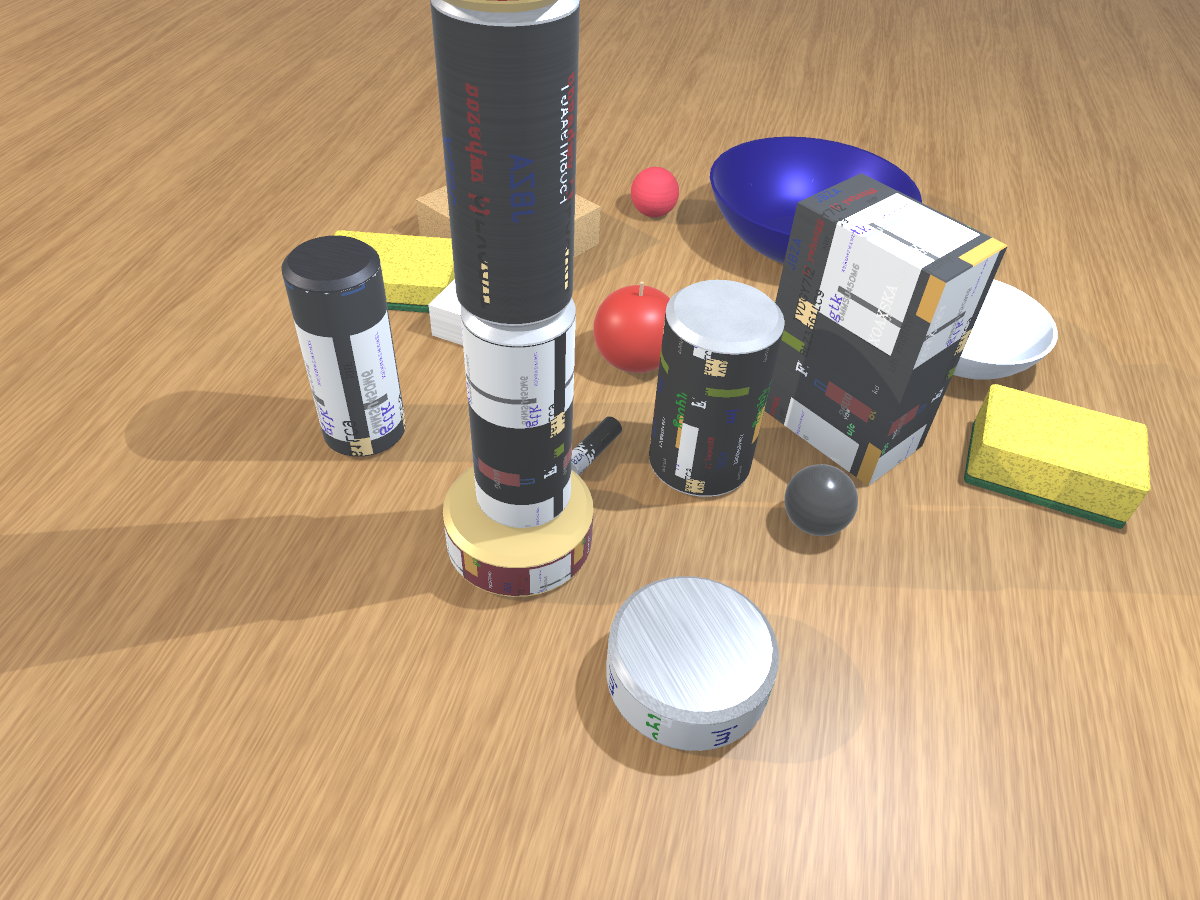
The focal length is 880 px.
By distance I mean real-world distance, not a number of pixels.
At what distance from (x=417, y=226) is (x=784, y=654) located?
0.491 meters

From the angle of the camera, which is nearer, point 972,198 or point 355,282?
point 355,282

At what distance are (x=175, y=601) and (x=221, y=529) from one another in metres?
0.052

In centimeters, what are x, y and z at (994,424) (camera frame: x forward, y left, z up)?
(55.3, -24.9, 1.6)

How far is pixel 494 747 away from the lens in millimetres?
428

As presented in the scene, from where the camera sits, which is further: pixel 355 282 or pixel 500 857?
pixel 355 282

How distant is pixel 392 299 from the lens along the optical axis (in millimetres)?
665

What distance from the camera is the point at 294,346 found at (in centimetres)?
63.8

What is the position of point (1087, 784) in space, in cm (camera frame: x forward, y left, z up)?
(42.8, -23.8, -16.3)

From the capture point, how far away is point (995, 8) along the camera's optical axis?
122.2 cm

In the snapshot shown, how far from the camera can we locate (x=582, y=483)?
0.509 meters

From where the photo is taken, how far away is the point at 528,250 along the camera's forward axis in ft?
1.174

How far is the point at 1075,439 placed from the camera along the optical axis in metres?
0.547

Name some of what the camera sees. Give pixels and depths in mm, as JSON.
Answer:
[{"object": "sponge", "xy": [1059, 456], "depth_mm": 535}]

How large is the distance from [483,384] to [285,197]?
0.479 meters

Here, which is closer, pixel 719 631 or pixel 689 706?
pixel 689 706

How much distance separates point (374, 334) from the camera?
502 mm

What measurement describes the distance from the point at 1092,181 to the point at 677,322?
2.059 ft
